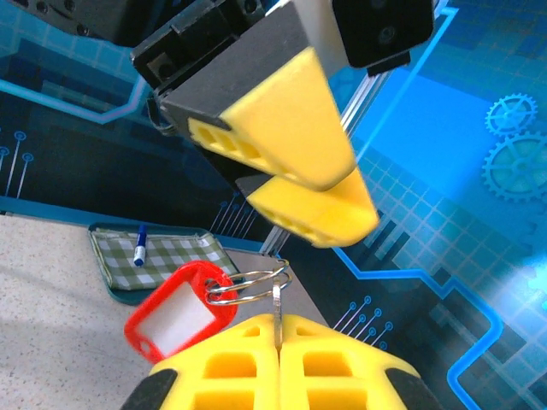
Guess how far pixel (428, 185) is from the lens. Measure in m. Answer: 0.701 m
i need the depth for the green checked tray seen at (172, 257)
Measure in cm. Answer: 71.9 cm
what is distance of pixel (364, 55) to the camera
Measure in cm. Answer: 16.6 cm
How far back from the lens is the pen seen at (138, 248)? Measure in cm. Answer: 66.1 cm
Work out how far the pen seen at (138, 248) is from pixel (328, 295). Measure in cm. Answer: 46.3 cm
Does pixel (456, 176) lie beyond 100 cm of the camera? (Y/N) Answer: N
